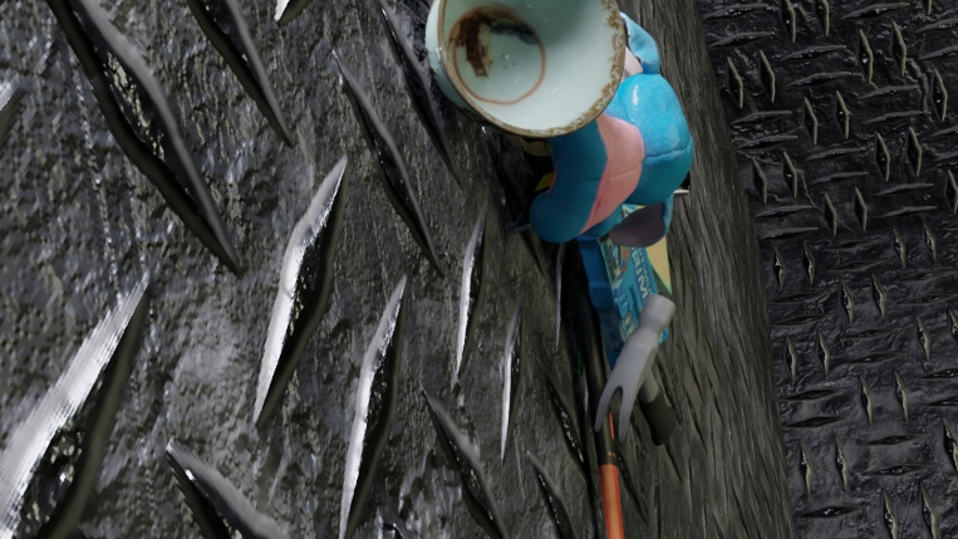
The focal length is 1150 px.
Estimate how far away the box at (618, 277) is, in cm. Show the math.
Endpoints: (582, 236), (610, 367)
Real span ≈ 13.6 cm
Apparent span = √((610 − 582)² + (367 − 236)²) = 134 px
Depth = focal length × real span / apparent span = 1150 × 13.6 / 134 = 116.7 cm
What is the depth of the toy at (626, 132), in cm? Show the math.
Endpoints: (629, 16), (543, 241)
Real span ≈ 21.5 cm
Apparent span = √((629 − 543)² + (241 − 16)²) = 241 px
Depth = focal length × real span / apparent span = 1150 × 21.5 / 241 = 102.6 cm
